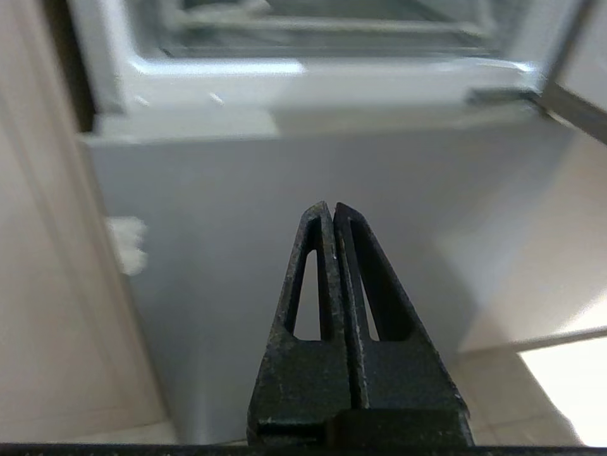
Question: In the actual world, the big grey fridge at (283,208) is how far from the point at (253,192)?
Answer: About 45 mm apart.

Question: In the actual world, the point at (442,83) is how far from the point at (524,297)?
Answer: About 603 mm apart.

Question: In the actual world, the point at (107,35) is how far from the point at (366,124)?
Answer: About 275 mm apart.

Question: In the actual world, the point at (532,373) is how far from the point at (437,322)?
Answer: About 558 mm apart.

